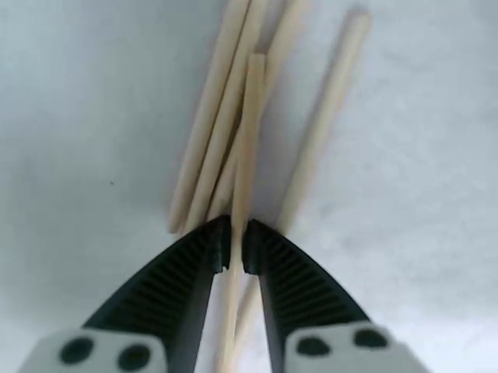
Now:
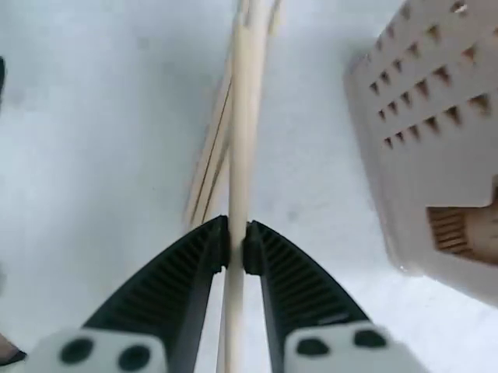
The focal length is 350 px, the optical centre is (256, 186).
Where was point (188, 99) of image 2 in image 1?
out of view
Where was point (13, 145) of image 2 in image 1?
out of view
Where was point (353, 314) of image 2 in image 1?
on the gripper
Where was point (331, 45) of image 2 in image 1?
out of view
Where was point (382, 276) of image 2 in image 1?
out of view
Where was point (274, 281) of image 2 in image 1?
on the gripper
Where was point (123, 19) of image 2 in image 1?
out of view
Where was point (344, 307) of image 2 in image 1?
on the gripper
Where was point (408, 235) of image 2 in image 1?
out of view
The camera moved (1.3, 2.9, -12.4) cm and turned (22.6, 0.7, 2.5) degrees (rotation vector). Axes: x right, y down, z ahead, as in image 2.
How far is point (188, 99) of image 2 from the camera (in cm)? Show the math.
Same point in image 1: out of view, so can't triangulate
Depth by eye ≈ 21.7 cm
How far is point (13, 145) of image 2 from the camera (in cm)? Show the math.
Same point in image 1: out of view, so can't triangulate
Depth by eye ≈ 21.7 cm
